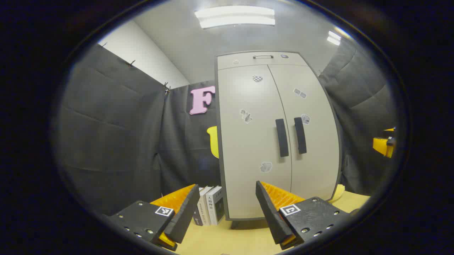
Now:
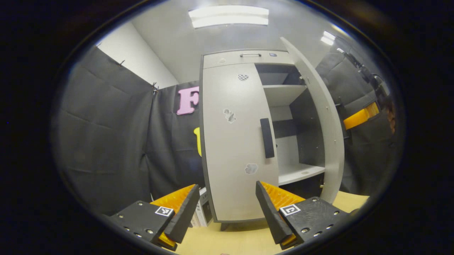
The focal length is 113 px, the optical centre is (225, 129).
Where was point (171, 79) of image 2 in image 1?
[182, 80]
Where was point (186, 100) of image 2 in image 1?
[199, 100]
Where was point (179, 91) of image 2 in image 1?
[191, 91]
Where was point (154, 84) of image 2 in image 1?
[165, 84]
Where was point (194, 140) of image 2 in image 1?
[207, 139]
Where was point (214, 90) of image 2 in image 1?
[230, 91]
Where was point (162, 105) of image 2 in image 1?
[175, 105]
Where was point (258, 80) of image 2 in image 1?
[272, 81]
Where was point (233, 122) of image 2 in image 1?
[249, 122]
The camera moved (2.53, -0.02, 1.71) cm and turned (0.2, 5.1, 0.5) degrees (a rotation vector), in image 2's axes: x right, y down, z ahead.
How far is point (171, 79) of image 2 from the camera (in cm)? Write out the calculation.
Match in image 1: (182, 80)
Lens distortion: too large to triangulate
Depth by eye ≈ 211.1 cm
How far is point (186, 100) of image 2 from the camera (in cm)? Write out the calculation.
Match in image 1: (199, 100)
Lens distortion: too large to triangulate
Depth by eye ≈ 109.1 cm
